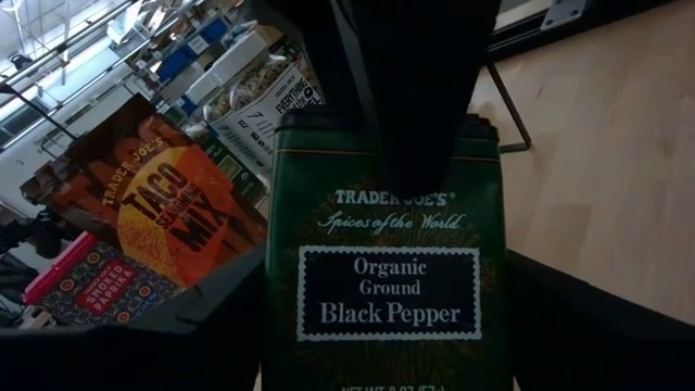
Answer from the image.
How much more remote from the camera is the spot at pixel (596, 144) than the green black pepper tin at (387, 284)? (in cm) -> 24.1
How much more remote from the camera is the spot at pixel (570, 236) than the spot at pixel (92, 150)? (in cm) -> 7.8
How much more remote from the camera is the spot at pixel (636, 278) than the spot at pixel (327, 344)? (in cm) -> 14.9
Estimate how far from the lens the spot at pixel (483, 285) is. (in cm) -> 8.5
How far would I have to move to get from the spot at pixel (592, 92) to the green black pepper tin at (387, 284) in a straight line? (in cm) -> 40.7
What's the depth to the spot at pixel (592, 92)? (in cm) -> 37.3
